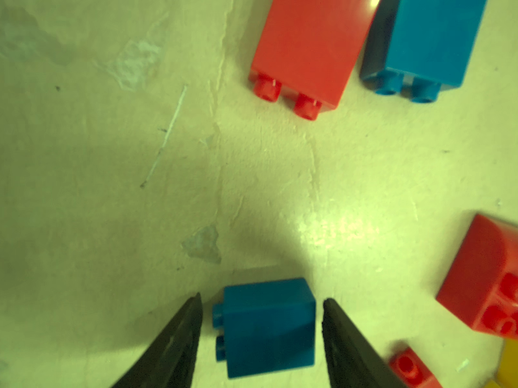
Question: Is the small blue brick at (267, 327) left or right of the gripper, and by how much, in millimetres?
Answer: right by 3

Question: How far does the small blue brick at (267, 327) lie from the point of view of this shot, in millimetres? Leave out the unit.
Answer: 90

